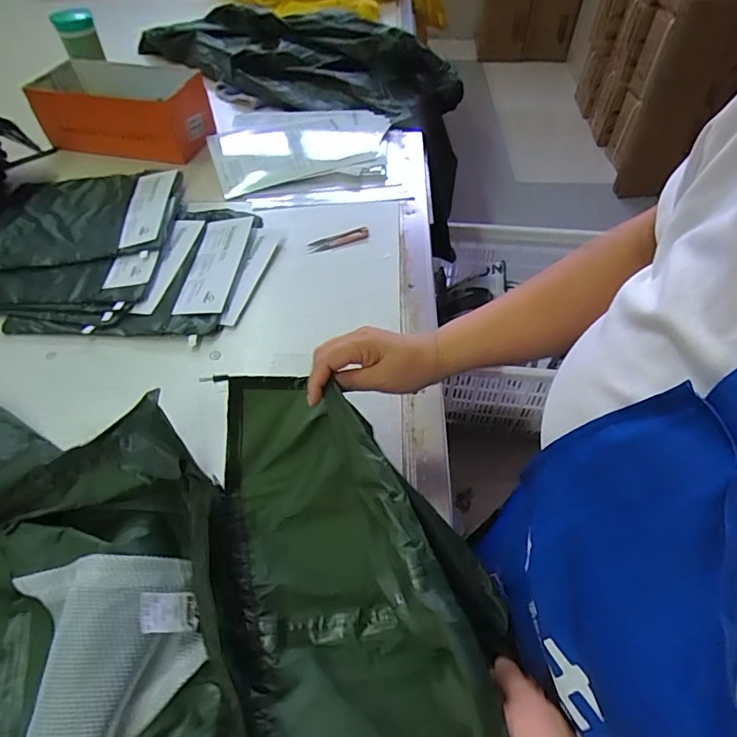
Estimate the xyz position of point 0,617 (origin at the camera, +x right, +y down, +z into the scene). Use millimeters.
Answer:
(-333, 225, 437)

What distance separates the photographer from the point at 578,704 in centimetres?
22.8

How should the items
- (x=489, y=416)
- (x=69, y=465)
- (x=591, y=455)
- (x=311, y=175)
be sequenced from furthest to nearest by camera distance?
1. (x=489, y=416)
2. (x=311, y=175)
3. (x=69, y=465)
4. (x=591, y=455)

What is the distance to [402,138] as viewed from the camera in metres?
1.06

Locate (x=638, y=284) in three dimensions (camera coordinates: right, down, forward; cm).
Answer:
(13.5, -4.2, 24.2)

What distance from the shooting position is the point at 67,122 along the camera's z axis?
902mm

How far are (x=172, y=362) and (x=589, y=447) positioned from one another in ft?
1.77

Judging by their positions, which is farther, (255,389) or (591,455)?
(255,389)

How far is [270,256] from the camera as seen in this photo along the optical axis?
0.76 meters

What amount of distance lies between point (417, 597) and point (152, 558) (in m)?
0.24

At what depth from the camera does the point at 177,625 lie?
15.88 inches

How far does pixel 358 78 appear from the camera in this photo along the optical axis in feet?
3.85

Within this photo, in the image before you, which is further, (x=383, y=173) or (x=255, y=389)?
(x=383, y=173)

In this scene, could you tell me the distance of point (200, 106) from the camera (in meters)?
0.92

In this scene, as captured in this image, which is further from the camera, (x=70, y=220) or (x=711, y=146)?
(x=70, y=220)

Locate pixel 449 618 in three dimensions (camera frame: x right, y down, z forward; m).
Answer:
(0.052, 0.160, 0.309)

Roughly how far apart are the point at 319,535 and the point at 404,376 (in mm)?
175

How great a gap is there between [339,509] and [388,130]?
90.2 centimetres

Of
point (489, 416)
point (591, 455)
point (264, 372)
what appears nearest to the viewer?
point (591, 455)

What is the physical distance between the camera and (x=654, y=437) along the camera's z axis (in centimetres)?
18.5

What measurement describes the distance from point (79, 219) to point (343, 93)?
659 mm

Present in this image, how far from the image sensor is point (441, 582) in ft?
1.08

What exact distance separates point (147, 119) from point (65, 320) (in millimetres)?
429
